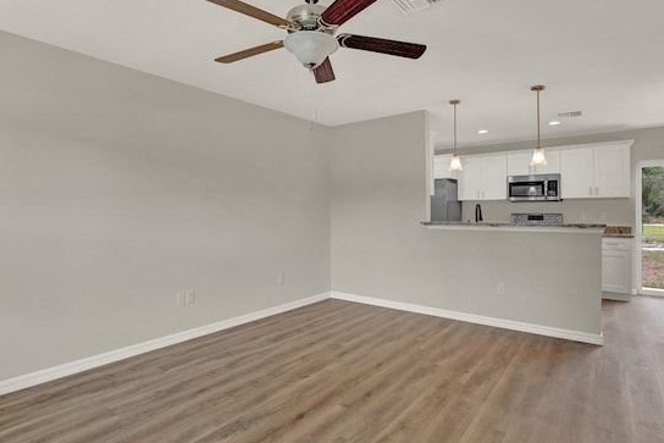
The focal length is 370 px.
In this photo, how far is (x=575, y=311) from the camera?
3.90m

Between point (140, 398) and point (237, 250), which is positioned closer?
point (140, 398)

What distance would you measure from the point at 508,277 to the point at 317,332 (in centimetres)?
221

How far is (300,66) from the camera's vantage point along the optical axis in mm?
3220

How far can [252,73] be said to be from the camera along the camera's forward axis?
3405mm

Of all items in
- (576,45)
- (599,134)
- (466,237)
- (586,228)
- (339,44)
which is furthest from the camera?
(599,134)

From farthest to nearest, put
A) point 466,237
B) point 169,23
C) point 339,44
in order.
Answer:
point 466,237
point 169,23
point 339,44

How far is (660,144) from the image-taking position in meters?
5.73

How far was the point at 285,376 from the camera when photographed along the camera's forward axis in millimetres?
2912

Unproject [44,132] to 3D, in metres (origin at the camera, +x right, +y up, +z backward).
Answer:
(-2.16, 0.67, -2.69)

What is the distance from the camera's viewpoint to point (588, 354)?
3507 millimetres

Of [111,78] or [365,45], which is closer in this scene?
[365,45]

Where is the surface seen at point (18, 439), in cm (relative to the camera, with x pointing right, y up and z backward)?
(-175, -122, -202)

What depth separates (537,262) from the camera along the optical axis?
412 centimetres

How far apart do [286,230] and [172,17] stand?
287 cm

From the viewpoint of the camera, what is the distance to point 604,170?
5852mm

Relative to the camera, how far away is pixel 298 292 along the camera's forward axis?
197 inches

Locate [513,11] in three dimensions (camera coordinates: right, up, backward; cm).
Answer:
(114, 133, -241)

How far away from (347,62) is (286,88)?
888 mm

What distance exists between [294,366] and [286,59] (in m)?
2.55

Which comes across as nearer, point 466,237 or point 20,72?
point 20,72

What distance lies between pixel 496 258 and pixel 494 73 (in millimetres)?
2013

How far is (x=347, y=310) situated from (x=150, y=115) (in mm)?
3194
